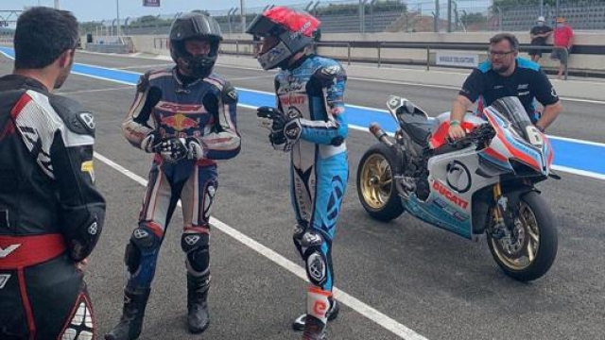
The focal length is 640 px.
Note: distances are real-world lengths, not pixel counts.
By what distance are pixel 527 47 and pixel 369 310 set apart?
13844 mm

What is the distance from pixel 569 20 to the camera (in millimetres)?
22422

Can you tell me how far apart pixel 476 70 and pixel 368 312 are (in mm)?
2720

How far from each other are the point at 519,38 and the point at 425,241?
20289 millimetres

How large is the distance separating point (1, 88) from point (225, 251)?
360 cm

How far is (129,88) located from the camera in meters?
21.2

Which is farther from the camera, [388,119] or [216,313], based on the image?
[388,119]

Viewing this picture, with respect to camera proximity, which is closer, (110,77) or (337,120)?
(337,120)

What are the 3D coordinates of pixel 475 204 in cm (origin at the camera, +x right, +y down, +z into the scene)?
(141, 28, 522)

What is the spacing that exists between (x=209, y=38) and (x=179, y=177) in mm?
914

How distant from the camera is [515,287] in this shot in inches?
193

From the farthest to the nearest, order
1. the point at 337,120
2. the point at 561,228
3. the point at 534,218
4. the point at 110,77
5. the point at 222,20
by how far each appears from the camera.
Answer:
the point at 222,20 → the point at 110,77 → the point at 561,228 → the point at 534,218 → the point at 337,120

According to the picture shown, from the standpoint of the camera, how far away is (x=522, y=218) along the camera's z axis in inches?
195

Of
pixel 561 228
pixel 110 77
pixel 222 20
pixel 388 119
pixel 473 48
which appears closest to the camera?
pixel 561 228

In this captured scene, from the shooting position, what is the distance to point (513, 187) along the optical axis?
5.03 meters

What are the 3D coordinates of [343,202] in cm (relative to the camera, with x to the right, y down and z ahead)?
(47, 37, 732)

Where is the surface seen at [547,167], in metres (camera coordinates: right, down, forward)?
(1.88, -0.02, 4.90)

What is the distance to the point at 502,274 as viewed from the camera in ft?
16.9

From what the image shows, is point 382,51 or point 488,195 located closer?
point 488,195

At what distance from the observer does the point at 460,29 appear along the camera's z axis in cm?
2712

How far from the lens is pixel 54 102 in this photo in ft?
7.88

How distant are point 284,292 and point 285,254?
0.85 meters

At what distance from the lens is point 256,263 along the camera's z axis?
5.53 metres
